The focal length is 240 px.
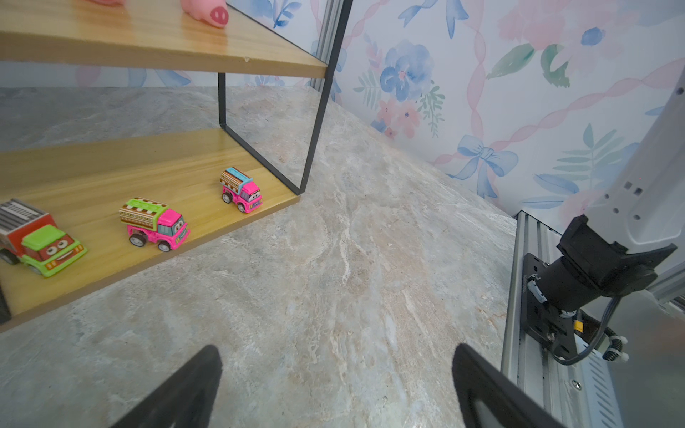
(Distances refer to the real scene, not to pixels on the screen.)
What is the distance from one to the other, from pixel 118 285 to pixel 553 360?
0.500 m

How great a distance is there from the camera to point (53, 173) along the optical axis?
0.254 m

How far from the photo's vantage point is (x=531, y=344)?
0.318 m

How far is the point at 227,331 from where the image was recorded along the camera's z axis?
21.4 centimetres

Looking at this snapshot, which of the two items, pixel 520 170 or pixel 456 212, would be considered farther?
pixel 520 170

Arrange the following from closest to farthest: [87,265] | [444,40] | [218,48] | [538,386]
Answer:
[218,48] < [87,265] < [538,386] < [444,40]

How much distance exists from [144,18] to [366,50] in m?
0.679

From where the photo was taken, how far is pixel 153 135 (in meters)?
0.367

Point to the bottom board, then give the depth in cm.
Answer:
(111,177), 27.4 cm

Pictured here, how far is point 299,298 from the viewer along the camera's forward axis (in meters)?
0.258

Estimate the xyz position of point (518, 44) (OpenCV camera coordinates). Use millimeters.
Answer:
(389, -348, 513)

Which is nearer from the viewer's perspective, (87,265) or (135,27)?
(135,27)

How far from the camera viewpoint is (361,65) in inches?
29.27

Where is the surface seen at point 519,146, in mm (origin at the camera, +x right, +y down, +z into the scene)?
(440, -161, 577)

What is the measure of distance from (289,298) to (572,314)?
42.8 centimetres

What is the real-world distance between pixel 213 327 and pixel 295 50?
27.6 cm

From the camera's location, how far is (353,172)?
0.487 m

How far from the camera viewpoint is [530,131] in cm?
55.5
